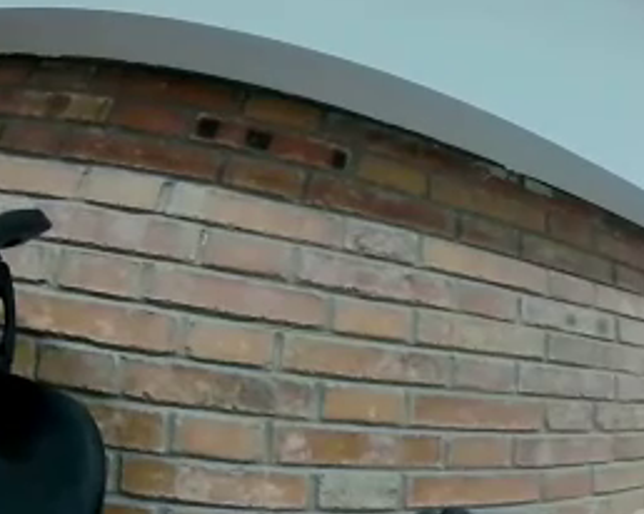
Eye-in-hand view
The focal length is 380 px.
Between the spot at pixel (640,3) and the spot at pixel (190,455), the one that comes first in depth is the spot at pixel (190,455).
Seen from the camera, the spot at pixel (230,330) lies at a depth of 47.9 cm.
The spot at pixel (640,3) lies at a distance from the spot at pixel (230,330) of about 128.3 cm.
